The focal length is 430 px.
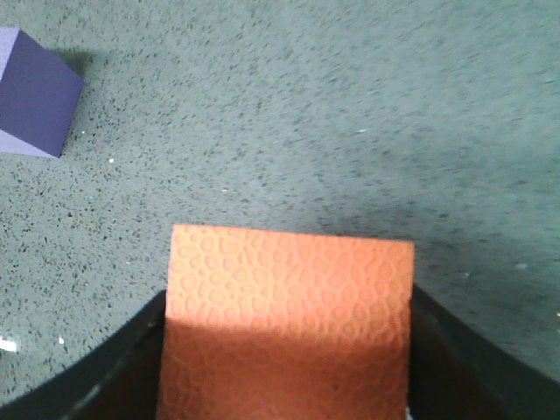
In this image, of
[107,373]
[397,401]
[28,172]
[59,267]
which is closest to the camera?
[107,373]

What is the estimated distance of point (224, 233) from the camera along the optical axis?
10.6 centimetres

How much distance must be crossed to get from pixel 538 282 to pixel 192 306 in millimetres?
185

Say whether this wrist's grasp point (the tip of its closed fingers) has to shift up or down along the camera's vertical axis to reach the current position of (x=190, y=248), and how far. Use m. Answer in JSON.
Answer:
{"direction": "up", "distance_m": 0.020}

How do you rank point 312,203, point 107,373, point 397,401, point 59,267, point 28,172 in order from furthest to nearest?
point 28,172 > point 59,267 > point 312,203 > point 397,401 > point 107,373

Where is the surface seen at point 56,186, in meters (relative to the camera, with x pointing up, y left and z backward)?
(0.009, 0.145, -0.284)

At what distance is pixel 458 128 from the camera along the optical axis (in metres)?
0.24

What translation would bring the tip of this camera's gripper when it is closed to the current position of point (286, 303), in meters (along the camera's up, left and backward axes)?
(0.007, 0.001, 0.014)

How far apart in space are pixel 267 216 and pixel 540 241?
0.14m

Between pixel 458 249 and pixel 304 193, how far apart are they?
87 millimetres

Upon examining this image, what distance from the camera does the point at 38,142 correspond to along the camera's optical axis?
27.0 cm

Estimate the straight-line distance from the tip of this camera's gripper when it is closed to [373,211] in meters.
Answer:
0.13

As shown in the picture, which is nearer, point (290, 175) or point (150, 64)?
point (290, 175)

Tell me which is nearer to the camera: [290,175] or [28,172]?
[290,175]

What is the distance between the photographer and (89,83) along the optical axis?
300mm

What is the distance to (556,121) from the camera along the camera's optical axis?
0.23 metres

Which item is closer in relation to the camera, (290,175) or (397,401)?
(397,401)

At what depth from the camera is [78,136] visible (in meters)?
0.29

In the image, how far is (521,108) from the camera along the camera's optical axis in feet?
0.78

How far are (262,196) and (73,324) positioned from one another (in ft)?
0.44

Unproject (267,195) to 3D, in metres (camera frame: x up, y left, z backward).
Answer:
(0.003, 0.006, -0.254)

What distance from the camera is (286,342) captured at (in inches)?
3.97

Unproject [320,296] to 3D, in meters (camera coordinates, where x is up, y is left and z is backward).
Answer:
(-0.023, -0.010, -0.103)

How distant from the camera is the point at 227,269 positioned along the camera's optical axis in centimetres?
10.4

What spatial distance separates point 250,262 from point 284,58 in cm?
20.2

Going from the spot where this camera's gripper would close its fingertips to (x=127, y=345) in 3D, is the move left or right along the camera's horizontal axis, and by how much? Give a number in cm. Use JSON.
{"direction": "left", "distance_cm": 3.2}

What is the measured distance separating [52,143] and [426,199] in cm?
23.4
